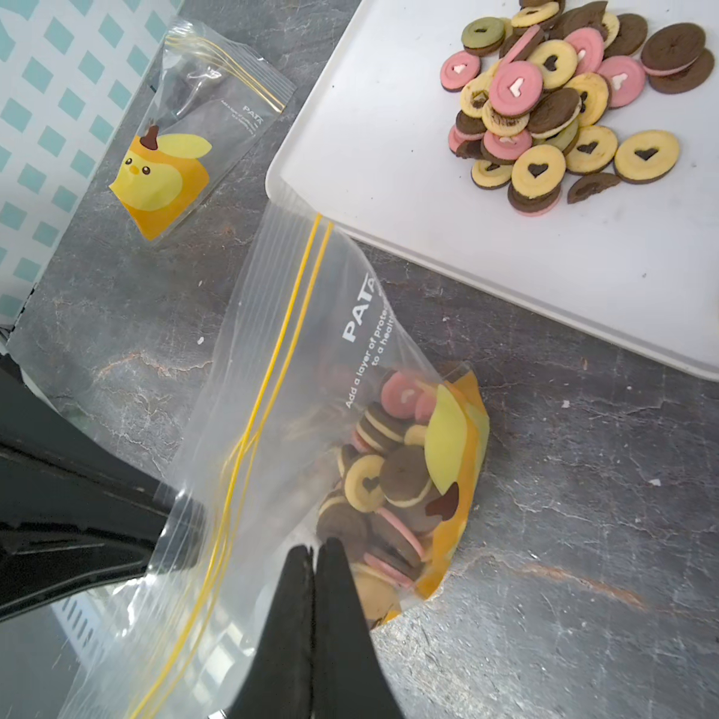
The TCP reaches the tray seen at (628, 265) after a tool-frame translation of nineteen centimetres to the right, two centimetres up and eighteen centimetres forward.
